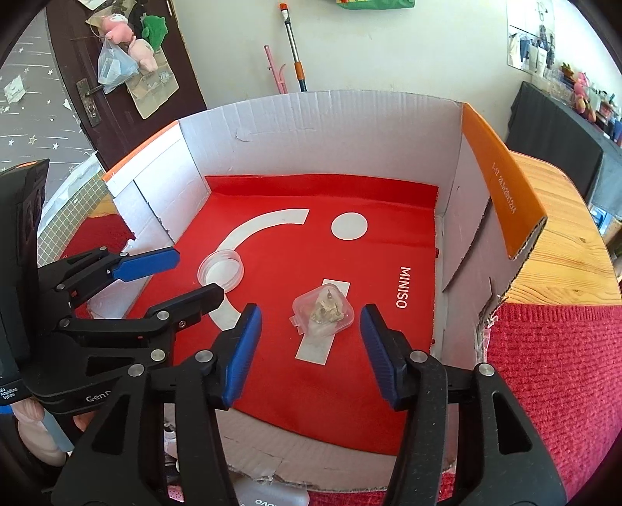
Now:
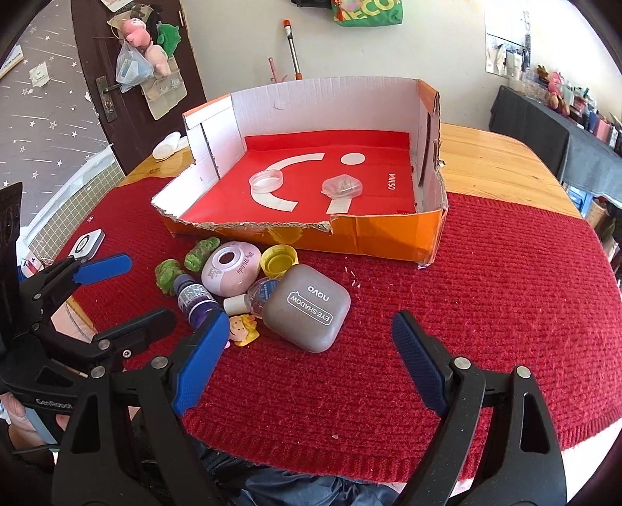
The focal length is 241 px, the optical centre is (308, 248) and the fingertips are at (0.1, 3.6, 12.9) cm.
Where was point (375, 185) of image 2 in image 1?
[377, 293]
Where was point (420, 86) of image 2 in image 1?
[466, 116]
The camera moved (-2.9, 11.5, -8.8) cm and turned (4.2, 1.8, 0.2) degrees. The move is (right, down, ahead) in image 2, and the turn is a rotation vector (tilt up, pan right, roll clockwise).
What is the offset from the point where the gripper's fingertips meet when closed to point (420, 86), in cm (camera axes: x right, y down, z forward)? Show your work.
Same point in image 1: (466, 116)
Lens distortion: too large to triangulate
Depth by eye: about 20.9 cm
Right of the camera: about 12.9 cm
Down from the camera: about -18.6 cm
From the fingertips = (right, down, depth) - fingertips = (12.9, -18.6, 20.9) - (0.1, 3.6, 12.9) = (12.8, -22.2, 8.0) cm
Between the fingers? no
